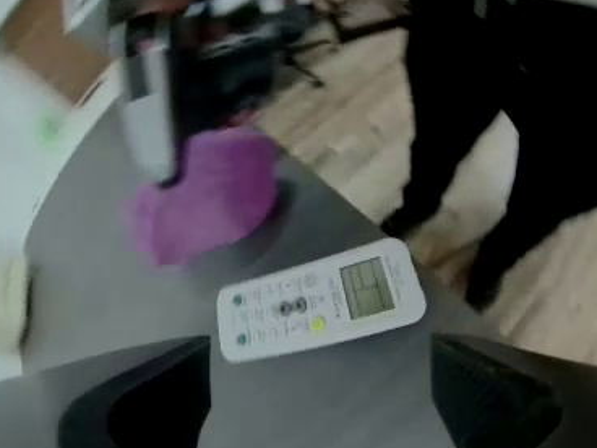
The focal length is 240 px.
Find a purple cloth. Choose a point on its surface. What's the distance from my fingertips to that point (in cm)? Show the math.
Where the fingertips would meet: at (338, 334), depth ≈ 11.0 cm
Purple cloth: at (211, 213), depth ≈ 13.8 cm
Forward = object depth - fingertip depth = 13.8 - 11.0 = 2.8 cm
Right of the fingertips ≈ -7.4 cm
Down from the fingertips ≈ -5.9 cm
Total distance = √(forward² + right² + down²) = √(2.8² + (-7.4)² + (-5.9)²) = 9.9 cm
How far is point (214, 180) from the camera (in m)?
0.136
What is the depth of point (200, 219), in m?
0.137
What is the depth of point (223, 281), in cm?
18.6
